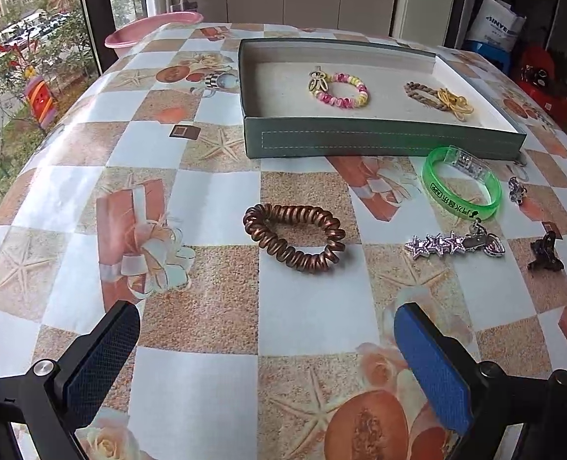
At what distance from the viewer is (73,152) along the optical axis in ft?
0.705

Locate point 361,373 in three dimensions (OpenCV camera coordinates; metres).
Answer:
(0.040, 0.072, 0.137)

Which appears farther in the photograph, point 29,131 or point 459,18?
point 459,18

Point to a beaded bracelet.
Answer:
(344, 92)

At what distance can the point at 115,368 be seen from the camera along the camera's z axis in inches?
3.25

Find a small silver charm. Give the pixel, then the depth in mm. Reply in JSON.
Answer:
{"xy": [517, 190], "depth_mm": 221}

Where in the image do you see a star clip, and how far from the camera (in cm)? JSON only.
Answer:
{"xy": [455, 244], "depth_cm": 17.8}

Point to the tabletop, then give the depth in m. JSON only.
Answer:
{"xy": [208, 377], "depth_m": 0.132}

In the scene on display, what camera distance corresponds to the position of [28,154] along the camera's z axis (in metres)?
0.669

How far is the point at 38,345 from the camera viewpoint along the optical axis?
0.119 meters

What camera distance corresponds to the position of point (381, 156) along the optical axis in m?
0.242

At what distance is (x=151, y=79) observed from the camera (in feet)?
1.006

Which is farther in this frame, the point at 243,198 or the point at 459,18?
the point at 459,18

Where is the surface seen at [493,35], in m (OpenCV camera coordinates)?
(1.185, -1.043, 1.123)

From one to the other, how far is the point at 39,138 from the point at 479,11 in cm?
209.6

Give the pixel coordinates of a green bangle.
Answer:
(457, 208)

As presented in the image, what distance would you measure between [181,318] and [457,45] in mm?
1783

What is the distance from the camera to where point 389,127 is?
21.7 centimetres

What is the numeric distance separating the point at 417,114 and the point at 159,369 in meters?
0.320

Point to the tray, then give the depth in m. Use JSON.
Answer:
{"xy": [381, 138], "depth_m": 0.225}

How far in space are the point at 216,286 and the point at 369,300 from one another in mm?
85

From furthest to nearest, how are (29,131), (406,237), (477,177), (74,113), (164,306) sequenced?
(29,131)
(74,113)
(477,177)
(406,237)
(164,306)

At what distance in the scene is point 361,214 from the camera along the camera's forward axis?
0.201m
